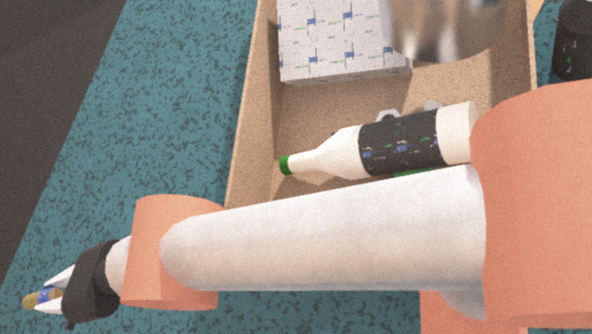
From where this photo was taken, how far away is the bottle seen at <393, 144> (cm)?
61.5

How far off is the battery seen at <42, 297> from whoever took this picture (cm)?
61.7

What's the distance to pixel <123, 307> from the camera position (cm)?
80.5

Estimate how far the battery seen at <42, 297> lies from the bottle seen at <393, 144> in the physical scene. Measure in cm.
49.3

